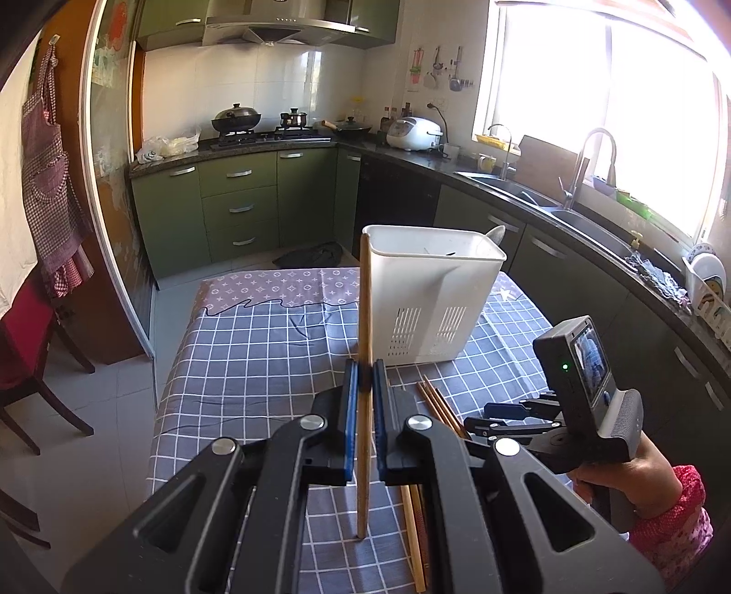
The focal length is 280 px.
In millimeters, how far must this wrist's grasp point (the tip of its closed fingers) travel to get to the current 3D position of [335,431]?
54

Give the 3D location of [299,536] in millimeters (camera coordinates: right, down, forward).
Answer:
(-14, 50, 43)

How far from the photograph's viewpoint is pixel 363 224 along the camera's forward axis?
5.321ft

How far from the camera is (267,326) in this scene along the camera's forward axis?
14.72 inches

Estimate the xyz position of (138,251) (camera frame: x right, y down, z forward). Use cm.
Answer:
(-125.2, -27.0, 117.8)

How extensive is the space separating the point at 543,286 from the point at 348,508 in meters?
0.86

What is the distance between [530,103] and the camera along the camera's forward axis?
3.493 ft

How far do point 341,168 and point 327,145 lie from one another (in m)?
0.18

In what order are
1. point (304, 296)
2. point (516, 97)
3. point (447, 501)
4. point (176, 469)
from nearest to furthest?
point (447, 501) → point (176, 469) → point (304, 296) → point (516, 97)

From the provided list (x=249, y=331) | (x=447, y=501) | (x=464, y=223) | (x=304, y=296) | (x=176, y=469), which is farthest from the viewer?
(x=464, y=223)

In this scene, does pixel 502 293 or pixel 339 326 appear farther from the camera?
pixel 502 293

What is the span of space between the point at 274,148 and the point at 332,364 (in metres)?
1.50

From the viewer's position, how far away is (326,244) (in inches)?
79.62

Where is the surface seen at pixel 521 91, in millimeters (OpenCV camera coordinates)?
(897, -1174, 1067)

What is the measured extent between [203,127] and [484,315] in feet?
6.72

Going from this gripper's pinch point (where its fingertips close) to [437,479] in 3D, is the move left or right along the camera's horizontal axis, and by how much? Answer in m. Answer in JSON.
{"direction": "right", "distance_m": 0.018}

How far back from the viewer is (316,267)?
1.83m

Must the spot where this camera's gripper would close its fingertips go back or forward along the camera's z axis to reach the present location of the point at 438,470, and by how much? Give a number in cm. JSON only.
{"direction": "back", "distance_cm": 7.2}

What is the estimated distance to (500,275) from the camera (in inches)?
21.80

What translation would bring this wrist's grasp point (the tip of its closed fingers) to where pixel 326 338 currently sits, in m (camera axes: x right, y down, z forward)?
(-0.047, 0.016, 0.232)

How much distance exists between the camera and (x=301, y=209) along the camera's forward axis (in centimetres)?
174.9

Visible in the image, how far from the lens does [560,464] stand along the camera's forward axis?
13.7cm

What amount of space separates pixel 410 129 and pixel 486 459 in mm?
1665

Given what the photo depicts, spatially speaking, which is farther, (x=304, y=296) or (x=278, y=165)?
(x=278, y=165)

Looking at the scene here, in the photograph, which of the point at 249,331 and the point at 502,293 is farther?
the point at 502,293

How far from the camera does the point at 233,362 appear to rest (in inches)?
12.51

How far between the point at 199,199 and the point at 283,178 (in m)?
0.52
